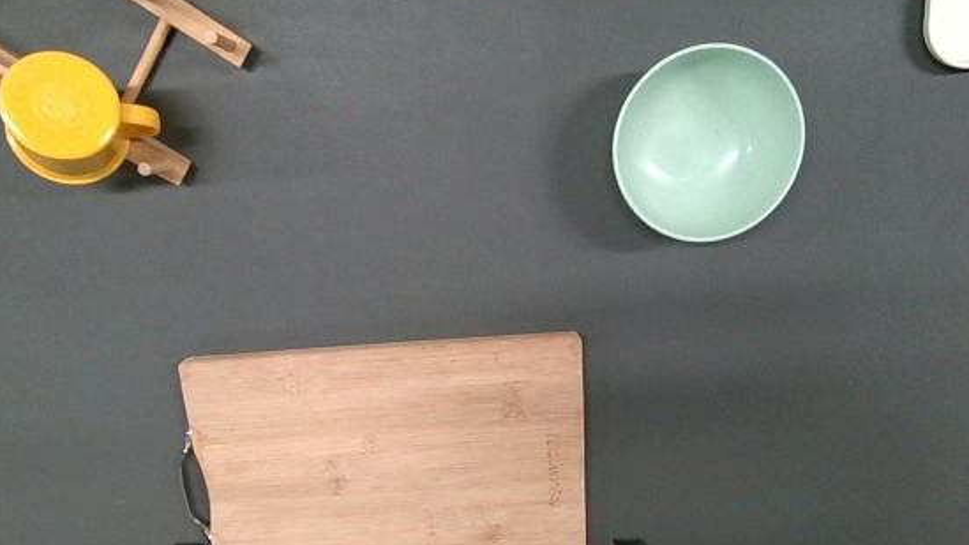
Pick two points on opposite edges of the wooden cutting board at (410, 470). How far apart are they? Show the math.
Real size: about 32.4 cm
Endpoints: (207, 483), (584, 459)
Apparent size = sqrt((584 - 207)^2 + (483 - 459)^2) = 378 px
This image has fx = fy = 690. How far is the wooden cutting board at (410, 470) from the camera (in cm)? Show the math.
Distance = focal length * real size / apparent size = 690 * 32.4 / 378 = 59.1 cm
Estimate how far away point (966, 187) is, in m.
0.536
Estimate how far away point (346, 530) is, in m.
0.600
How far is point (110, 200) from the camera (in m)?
0.536
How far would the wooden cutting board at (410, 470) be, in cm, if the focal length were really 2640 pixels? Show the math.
Distance = focal length * real size / apparent size = 2640 * 32.4 / 378 = 226.3 cm
